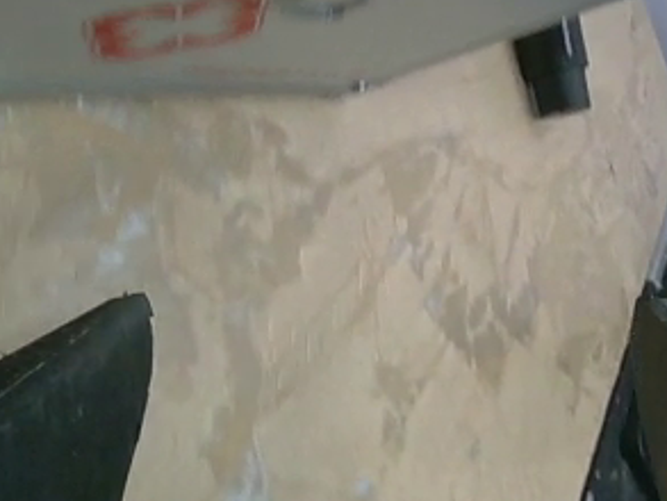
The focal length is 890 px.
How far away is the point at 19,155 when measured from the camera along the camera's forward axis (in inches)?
7.61

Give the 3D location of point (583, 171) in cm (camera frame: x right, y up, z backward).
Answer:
(13.5, 4.2, -46.5)

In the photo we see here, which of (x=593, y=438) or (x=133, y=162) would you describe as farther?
(x=593, y=438)

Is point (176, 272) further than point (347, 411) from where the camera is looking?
No

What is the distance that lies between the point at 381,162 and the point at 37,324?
14.5 cm

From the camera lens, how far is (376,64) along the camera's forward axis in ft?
0.86

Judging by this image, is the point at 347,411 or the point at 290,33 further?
the point at 347,411

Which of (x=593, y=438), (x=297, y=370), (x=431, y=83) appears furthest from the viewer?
(x=593, y=438)

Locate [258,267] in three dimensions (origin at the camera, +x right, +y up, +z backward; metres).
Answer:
(-0.020, -0.004, -0.245)

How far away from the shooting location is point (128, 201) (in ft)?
0.70

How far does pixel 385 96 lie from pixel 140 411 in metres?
0.19

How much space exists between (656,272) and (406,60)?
318mm

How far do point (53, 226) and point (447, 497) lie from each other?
0.16 meters

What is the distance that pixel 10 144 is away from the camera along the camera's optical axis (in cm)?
19.2

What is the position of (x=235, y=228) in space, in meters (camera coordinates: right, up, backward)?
(-0.025, 0.006, -0.241)

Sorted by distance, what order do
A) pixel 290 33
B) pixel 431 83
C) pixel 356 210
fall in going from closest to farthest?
pixel 290 33
pixel 356 210
pixel 431 83

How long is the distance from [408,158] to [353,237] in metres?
0.05

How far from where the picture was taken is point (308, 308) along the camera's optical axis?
258 mm

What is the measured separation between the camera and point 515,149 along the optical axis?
397 millimetres

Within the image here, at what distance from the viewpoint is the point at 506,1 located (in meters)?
0.22

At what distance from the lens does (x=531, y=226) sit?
0.39m

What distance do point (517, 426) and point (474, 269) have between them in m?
0.06

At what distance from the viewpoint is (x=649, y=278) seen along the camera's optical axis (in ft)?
1.69
